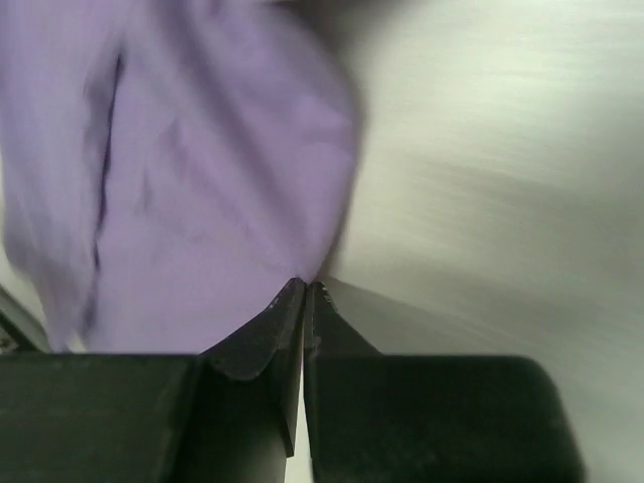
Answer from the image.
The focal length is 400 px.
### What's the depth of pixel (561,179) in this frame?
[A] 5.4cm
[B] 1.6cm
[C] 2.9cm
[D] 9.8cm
D

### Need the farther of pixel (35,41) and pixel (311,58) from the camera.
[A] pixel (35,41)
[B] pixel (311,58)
A

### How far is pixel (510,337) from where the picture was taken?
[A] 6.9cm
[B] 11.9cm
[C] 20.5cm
B

